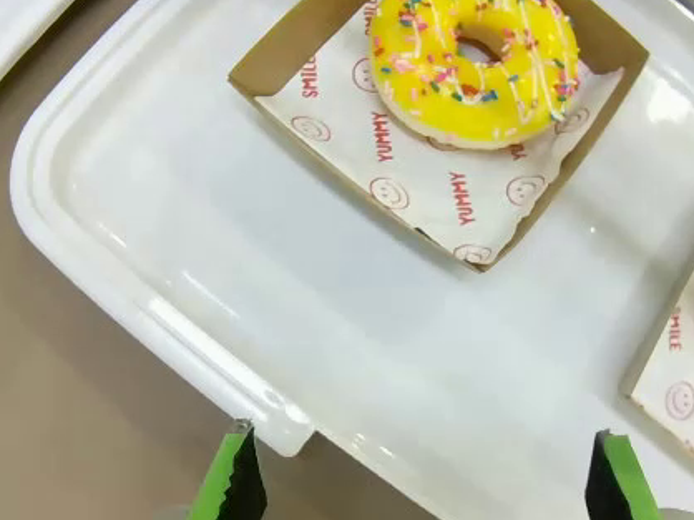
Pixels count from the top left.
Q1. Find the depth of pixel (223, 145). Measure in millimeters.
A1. 256 millimeters.

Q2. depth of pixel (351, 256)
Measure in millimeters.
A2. 250 millimeters.

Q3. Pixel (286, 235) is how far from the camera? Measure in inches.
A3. 9.9 inches.

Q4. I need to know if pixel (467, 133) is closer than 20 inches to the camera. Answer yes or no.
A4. Yes.

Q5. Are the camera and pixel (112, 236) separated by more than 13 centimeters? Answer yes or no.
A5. Yes.

